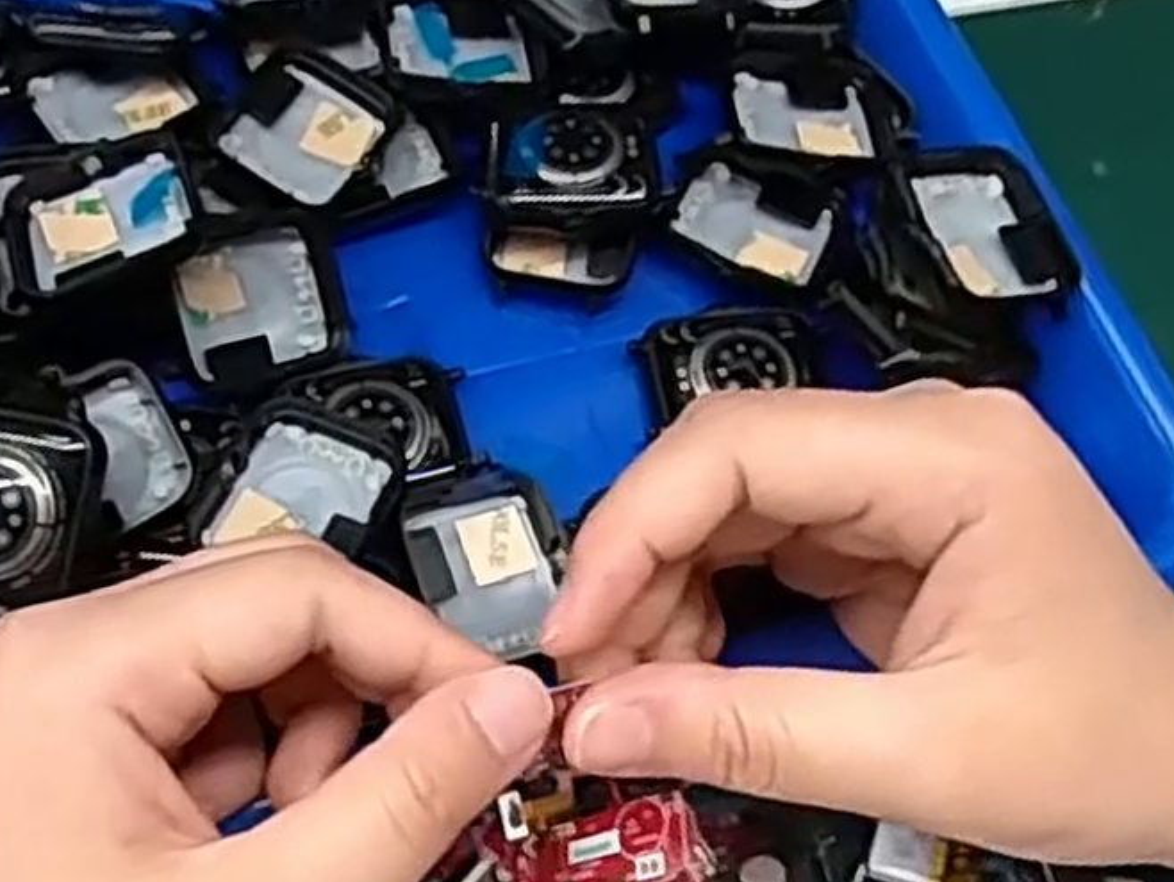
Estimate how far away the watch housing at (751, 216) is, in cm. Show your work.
Edges: (680, 195), (829, 244)
Real size ≈ 3.9 cm
Apparent size = √((829 - 680)² + (244 - 195)²) = 157 px
Focal length ≈ 1340 px
Depth = focal length × real size / apparent size = 1340 × 3.9 / 157 = 33.3 cm
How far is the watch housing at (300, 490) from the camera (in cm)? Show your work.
Edges: (201, 541), (400, 458)
Real size ≈ 4.5 cm
Apparent size = √((400 - 201)² + (541 - 458)²) = 216 px
Depth = focal length × real size / apparent size = 1340 × 4.5 / 216 = 27.9 cm
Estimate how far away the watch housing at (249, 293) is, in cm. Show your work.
Edges: (246, 216), (245, 393)
Real size ≈ 4.0 cm
Apparent size = √((246 - 245)² + (393 - 216)²) = 177 px
Depth = focal length × real size / apparent size = 1340 × 4.0 / 177 = 30.3 cm
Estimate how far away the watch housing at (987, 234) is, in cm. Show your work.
Edges: (944, 151), (1028, 300)
Real size ≈ 4.0 cm
Apparent size = √((1028 - 944)² + (300 - 151)²) = 171 px
Depth = focal length × real size / apparent size = 1340 × 4.0 / 171 = 31.3 cm
